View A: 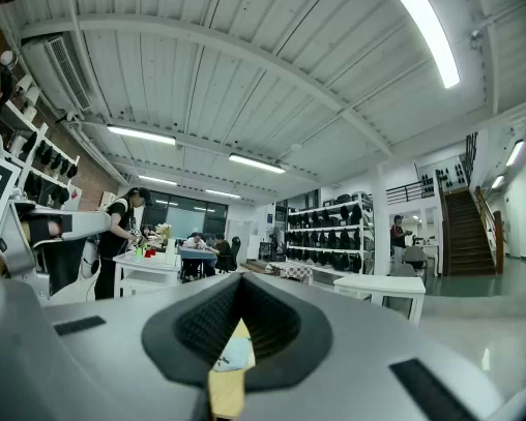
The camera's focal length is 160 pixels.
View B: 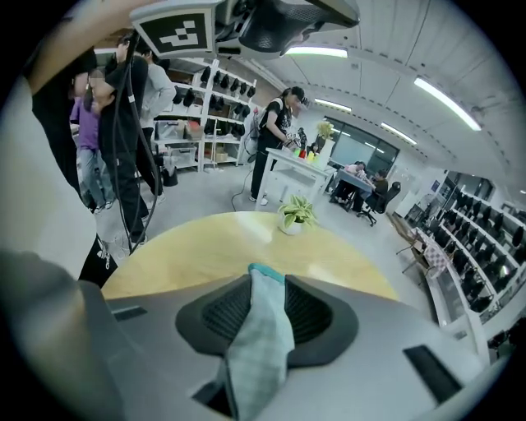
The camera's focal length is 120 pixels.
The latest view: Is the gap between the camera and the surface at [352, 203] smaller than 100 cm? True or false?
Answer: False
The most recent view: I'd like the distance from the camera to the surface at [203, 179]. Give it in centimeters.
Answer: 206 cm
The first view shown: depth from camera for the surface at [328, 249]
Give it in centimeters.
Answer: 309 cm
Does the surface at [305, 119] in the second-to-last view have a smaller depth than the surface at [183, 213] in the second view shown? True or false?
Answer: False
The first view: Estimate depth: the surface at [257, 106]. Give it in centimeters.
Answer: 197 cm
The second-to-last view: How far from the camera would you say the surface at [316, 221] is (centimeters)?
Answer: 348 cm
